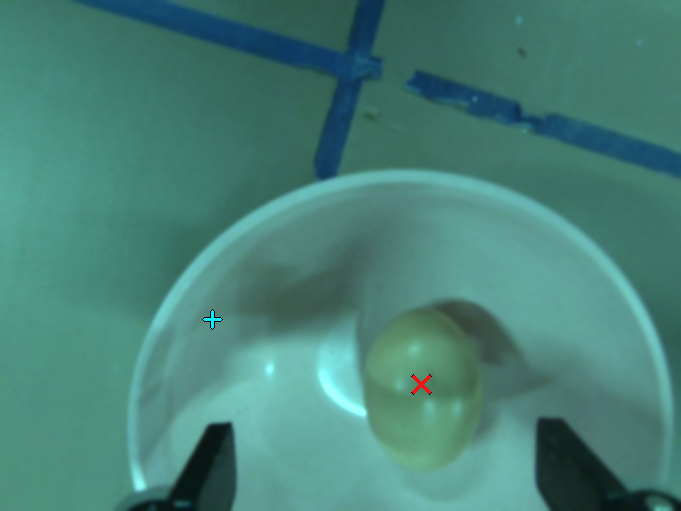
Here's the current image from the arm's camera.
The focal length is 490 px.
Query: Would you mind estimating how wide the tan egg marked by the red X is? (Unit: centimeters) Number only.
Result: 4.1
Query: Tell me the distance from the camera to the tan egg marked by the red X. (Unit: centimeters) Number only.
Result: 16.3
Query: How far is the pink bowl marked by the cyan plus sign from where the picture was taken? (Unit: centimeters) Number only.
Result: 16.1
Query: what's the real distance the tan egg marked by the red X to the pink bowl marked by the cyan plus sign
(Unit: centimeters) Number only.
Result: 7.2
